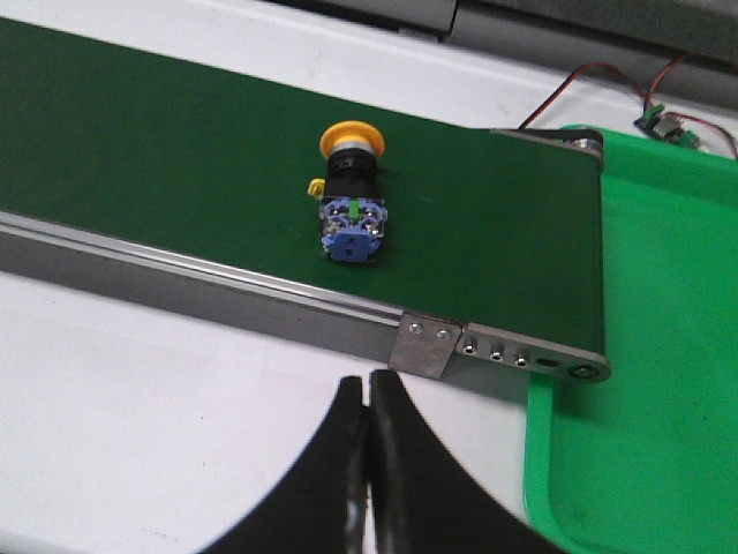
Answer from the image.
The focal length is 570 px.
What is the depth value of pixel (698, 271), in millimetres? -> 417 millimetres
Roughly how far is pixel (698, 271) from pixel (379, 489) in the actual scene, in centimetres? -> 40.8 centimetres
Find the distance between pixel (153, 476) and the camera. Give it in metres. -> 0.304 metres
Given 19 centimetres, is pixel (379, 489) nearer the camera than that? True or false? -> true
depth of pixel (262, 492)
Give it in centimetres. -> 30.5 centimetres
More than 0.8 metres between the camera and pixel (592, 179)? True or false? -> false
